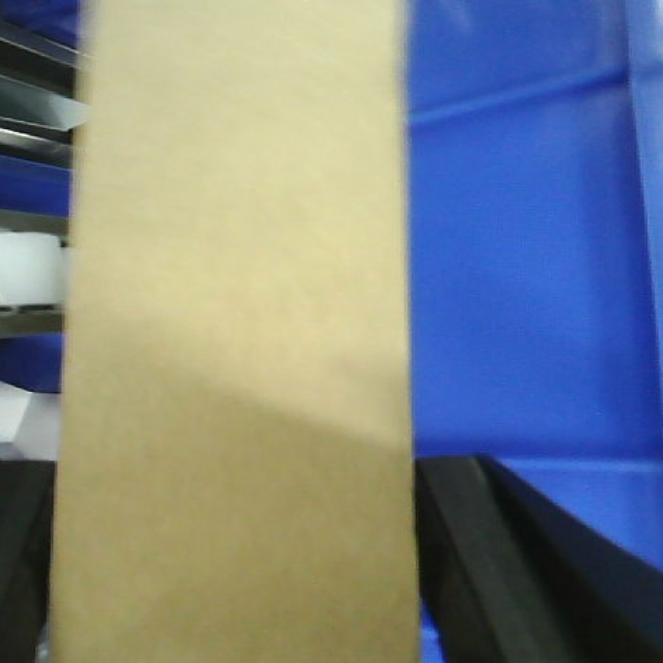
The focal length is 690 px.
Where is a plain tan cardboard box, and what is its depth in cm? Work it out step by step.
Position in the image: (235, 540)
Endpoints: (69, 337), (406, 337)
Apparent size = 406 - 69 = 337 px
Real size ≈ 4.7 cm
Depth = focal length × real size / apparent size = 690 × 4.7 / 337 = 9.6 cm
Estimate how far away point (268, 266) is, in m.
0.097
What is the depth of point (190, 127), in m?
0.101
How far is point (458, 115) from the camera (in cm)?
27.9
